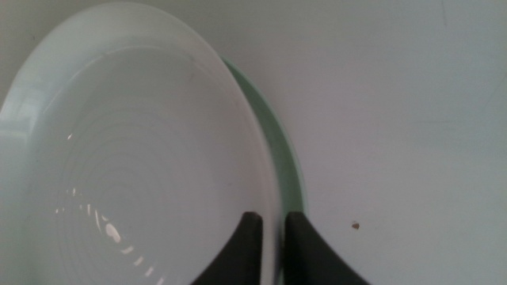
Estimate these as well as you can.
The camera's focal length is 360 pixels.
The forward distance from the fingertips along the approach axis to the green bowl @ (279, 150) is 6.6cm.
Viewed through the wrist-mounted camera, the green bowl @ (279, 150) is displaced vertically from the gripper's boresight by 0.4cm up.
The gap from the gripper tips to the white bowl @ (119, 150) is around 11.1cm.
